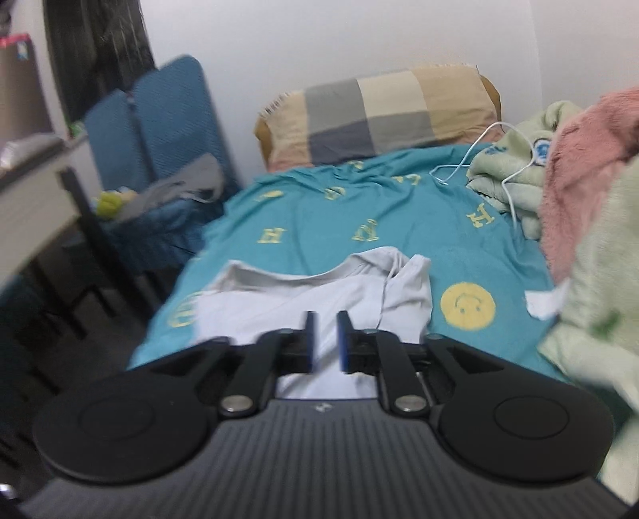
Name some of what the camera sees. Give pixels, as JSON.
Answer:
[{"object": "white cable", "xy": [509, 198]}]

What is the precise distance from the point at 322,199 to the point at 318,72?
61.7 centimetres

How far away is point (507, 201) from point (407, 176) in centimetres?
22.2

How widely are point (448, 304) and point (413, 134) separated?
1.791 ft

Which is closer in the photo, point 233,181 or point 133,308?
point 133,308

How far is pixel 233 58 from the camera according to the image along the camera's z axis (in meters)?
0.94

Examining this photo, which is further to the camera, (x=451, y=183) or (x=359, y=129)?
(x=359, y=129)

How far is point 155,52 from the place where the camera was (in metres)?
0.93

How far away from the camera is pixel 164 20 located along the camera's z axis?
0.84 meters

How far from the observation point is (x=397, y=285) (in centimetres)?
30.2

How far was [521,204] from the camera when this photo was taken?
15.44 inches

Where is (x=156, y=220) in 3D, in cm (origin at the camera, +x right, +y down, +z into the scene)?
(-54.0, -9.4, 84.9)

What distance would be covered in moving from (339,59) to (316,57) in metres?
0.08

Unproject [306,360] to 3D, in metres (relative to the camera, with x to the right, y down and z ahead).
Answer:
(-0.005, 0.034, 0.085)

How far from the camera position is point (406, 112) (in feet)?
2.38

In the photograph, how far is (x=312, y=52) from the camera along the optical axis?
89.2cm

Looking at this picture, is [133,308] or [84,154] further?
[84,154]

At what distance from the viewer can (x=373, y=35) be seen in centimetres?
82.7
